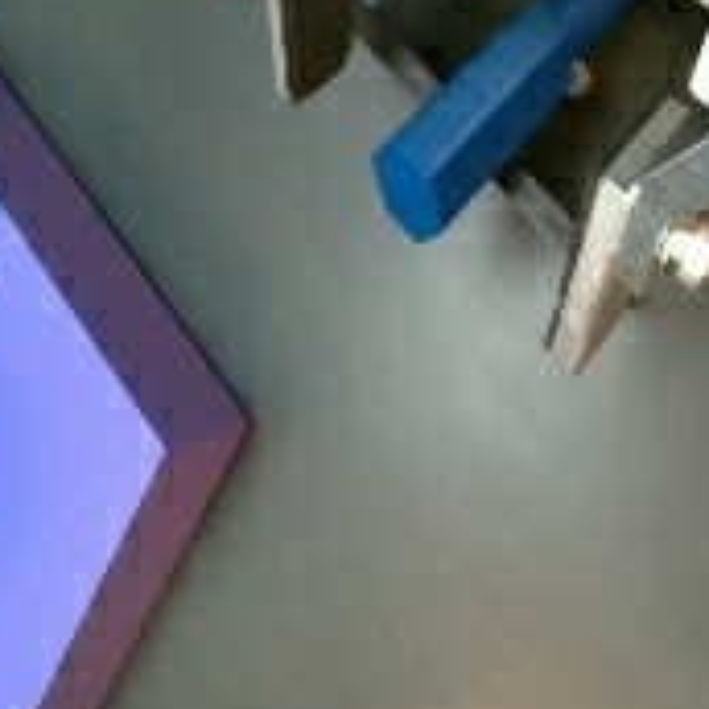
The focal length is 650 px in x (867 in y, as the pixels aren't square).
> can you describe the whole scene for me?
a blue six-sided bar sticks out from the upper right, between the metal fingers of a gripper. on the left is the corner of a flat purple thing with a brighter blue-violet middle and a darker border. the background is a plain, smooth grey surface.
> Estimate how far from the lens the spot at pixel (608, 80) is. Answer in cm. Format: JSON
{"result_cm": 19.7}
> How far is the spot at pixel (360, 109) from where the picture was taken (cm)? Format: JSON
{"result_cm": 24.3}
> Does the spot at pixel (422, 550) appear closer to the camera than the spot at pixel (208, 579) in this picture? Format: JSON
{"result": true}
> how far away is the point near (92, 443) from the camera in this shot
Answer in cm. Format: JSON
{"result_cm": 23.5}
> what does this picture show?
it's a close-up of a blue hexagonal bar between metal gripper fingers over a grey surface, with the corner of a purple-bordered object on the left.
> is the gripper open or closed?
open, fingers spread apart
